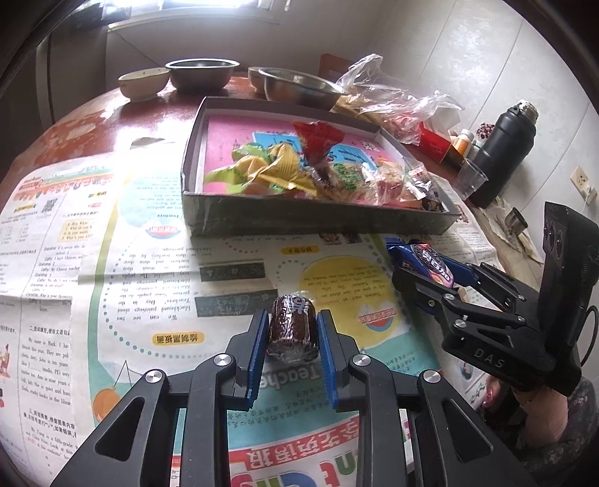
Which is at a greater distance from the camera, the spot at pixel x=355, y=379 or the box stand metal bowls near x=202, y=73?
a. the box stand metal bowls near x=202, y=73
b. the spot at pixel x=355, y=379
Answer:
a
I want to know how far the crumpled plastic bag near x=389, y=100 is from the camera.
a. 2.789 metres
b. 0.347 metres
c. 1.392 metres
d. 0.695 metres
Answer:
b
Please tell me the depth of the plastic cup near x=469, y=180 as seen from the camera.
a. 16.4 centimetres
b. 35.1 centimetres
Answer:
b
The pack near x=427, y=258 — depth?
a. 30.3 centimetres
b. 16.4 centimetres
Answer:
b
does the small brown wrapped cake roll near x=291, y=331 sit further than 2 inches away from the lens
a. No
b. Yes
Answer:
b
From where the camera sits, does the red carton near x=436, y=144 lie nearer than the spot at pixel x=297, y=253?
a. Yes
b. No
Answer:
b
